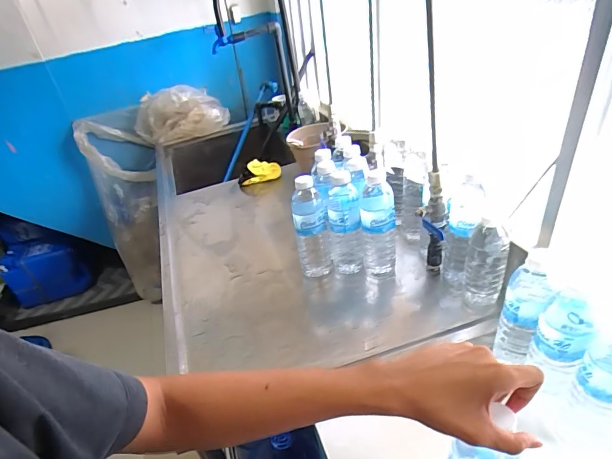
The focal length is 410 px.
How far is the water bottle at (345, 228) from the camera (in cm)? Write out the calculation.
Opposite edges: (340, 168), (348, 275)
Actual span ≈ 20.8 cm
Span in pixels = √((348 − 340)² + (275 − 168)²) = 107 px
Distance from the camera = focal length × actual span ÷ span in pixels = 410 × 20.8 ÷ 107 = 79.7 cm
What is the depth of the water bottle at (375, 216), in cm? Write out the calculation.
Opposite edges: (374, 169), (383, 278)
Actual span ≈ 20.4 cm
Span in pixels = √((383 − 374)² + (278 − 169)²) = 109 px
Distance from the camera = focal length × actual span ÷ span in pixels = 410 × 20.4 ÷ 109 = 76.7 cm
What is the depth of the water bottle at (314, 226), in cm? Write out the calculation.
Opposite edges: (302, 174), (319, 278)
Actual span ≈ 20.5 cm
Span in pixels = √((319 − 302)² + (278 − 174)²) = 105 px
Distance from the camera = focal length × actual span ÷ span in pixels = 410 × 20.5 ÷ 105 = 80.0 cm
